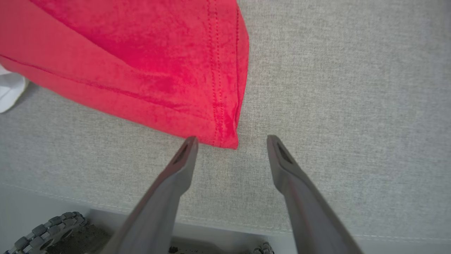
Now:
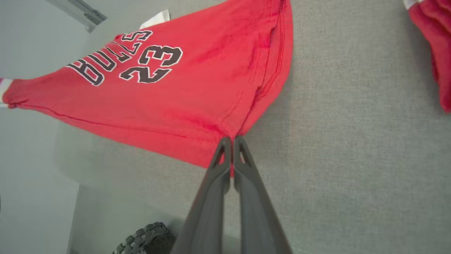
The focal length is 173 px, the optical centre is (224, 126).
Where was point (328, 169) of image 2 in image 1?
[362, 103]
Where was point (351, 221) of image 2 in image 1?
[383, 176]
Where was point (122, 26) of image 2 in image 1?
out of view
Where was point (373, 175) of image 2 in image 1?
[416, 110]
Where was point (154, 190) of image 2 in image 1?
[53, 160]
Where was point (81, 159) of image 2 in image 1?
out of view
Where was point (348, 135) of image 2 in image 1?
[391, 53]
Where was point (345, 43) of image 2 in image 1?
out of view
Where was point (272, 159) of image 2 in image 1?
[277, 91]
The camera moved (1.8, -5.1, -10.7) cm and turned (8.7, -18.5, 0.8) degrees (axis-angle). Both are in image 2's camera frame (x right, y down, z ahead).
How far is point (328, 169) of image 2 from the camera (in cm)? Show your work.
Match in image 1: (362, 103)
Lens distortion: small
With the camera's turn undone = (362, 103) rotated by (-8.7, 18.5, -0.8) degrees = (487, 122)
Parallax in x = 487 − 328 = 159 px
Pixels from centre = 487 − 224 = 263 px
Depth = (focal length × move right − pixels from centre × move ahead) / parallax = (173 × 1.8 − 263 × (-10.7)) / 159 = (311.4 − (-2814.1)) / 159 = 3125.5 / 159 = 19.7 cm
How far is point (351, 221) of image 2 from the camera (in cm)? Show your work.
Match in image 1: (383, 176)
Lens distortion: too large to triangulate
Depth ≈ 18.3 cm
